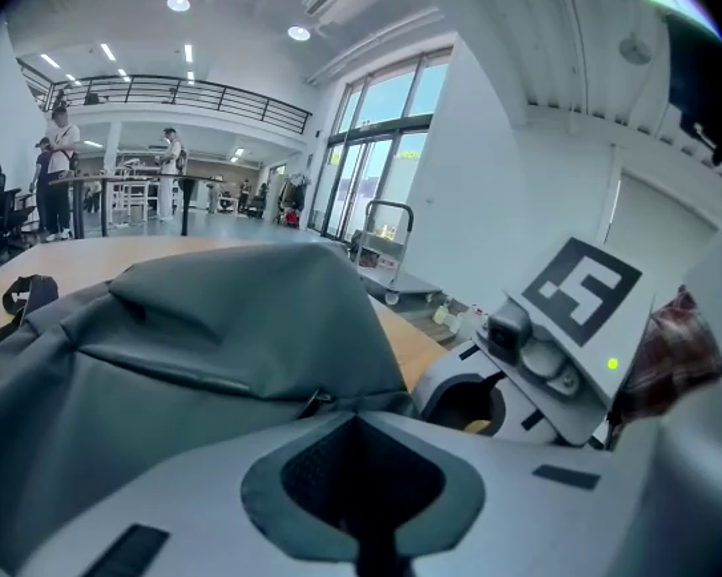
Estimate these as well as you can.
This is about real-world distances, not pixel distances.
distance from the spot at (236, 196) to the spot at (399, 306)?
7.15 metres
From this vantage point, how far off is the spot at (236, 196)?
6.09 metres
If I'm looking through this camera, how far away is the spot at (185, 180)?
1.19 metres
how far is it the spot at (474, 217) to the spot at (434, 263)
0.77 metres
Can you tell how far the spot at (378, 221) is from the camera?
3.82 metres
I want to know how far the spot at (422, 144) is from the camera.
3.11 metres
Identify whichever of the spot at (434, 263) and the spot at (399, 306) lies farther from the camera.
The spot at (434, 263)
What distance is there between the spot at (185, 180) and the spot at (422, 144)?
3.50 metres
